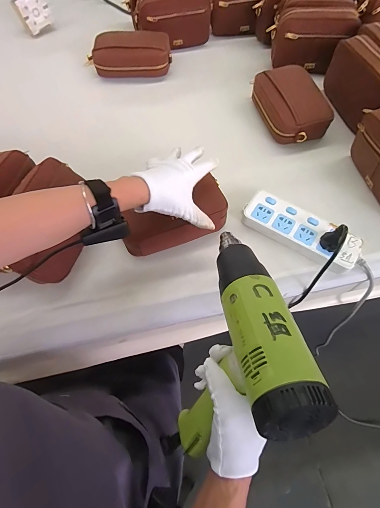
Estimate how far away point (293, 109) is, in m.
0.628
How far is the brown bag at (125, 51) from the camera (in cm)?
76.9
